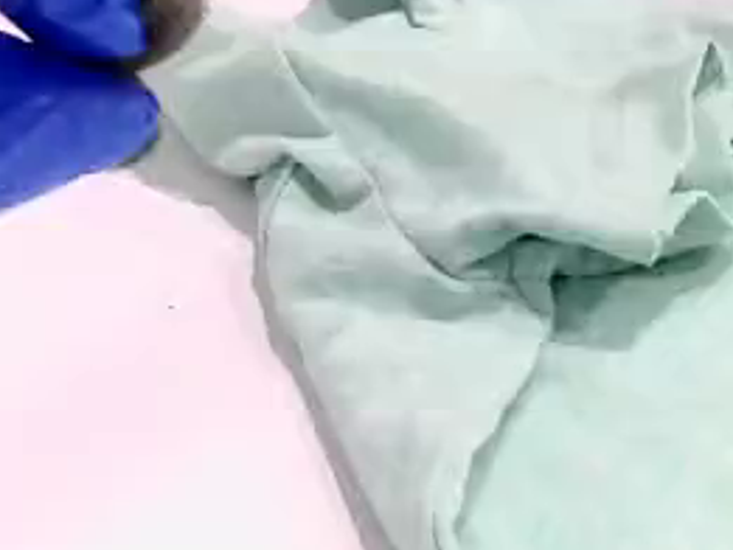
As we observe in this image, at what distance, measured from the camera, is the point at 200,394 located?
232 mm

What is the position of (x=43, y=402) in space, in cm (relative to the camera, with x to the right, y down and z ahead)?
(-6.2, 2.7, 23.4)

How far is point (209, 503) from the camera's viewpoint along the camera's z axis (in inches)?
8.15

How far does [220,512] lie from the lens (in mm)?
205

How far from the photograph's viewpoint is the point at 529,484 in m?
0.200

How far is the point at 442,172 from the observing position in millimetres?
269

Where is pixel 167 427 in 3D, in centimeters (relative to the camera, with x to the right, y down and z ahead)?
(-3.7, 3.0, 22.4)

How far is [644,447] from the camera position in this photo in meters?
0.210

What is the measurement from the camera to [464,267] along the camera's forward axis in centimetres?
24.4

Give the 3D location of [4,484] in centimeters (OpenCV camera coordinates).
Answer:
(-6.3, 4.0, 21.5)

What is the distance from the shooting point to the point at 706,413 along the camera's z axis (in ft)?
0.709

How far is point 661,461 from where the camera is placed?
0.208 meters
